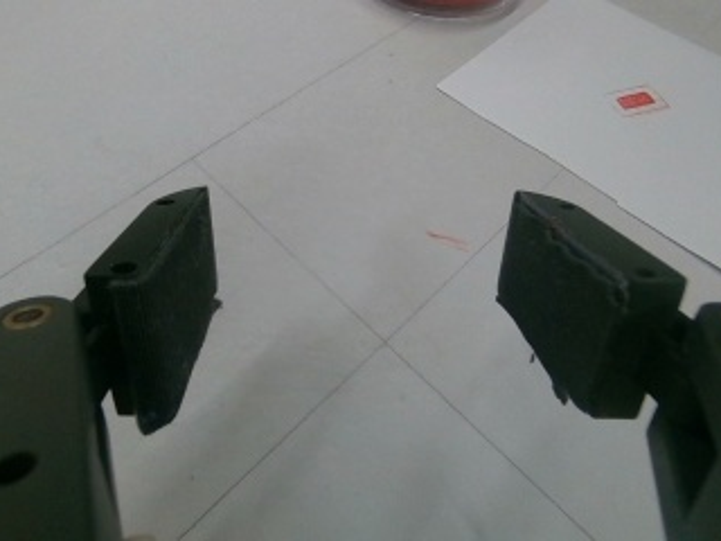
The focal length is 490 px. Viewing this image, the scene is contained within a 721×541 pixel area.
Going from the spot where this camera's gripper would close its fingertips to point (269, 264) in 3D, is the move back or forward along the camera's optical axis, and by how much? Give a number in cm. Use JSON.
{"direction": "forward", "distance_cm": 4.0}

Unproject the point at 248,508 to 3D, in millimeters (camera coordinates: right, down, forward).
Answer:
(-27, 57, 114)

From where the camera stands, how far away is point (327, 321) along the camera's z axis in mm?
140

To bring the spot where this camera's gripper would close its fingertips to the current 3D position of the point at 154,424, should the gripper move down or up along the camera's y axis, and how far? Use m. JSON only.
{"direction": "down", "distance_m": 0.032}

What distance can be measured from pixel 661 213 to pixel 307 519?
151 mm

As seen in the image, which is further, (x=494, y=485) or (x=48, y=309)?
(x=494, y=485)

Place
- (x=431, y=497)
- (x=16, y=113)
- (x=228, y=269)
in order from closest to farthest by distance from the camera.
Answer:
(x=431, y=497) < (x=228, y=269) < (x=16, y=113)

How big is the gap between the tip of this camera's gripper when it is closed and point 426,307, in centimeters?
4.7

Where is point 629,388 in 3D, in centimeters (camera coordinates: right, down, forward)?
(4.4, 2.0, 8.4)

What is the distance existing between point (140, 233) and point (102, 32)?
0.154 m

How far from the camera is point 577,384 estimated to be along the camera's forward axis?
8.7 centimetres

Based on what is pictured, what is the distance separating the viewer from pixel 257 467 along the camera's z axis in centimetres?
11.9

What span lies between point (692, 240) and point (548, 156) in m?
0.054

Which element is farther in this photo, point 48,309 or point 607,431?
point 607,431

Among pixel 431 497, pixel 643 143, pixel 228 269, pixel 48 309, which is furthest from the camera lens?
pixel 643 143

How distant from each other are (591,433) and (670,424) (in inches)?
2.61

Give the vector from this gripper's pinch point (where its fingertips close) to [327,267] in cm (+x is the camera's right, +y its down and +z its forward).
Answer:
(-0.7, 0.4, 4.2)

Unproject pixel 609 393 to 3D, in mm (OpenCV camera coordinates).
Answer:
(41, 20, 84)

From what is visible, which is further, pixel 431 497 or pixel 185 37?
pixel 185 37

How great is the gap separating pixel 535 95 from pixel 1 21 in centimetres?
21.9

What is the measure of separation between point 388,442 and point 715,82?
0.666 feet

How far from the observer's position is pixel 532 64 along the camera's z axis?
20.6cm

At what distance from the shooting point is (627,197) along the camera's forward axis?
175 mm

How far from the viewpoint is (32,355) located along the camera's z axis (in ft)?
0.211

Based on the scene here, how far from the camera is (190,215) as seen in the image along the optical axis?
0.096 m

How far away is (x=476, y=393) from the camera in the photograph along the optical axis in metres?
0.135

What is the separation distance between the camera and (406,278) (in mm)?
150
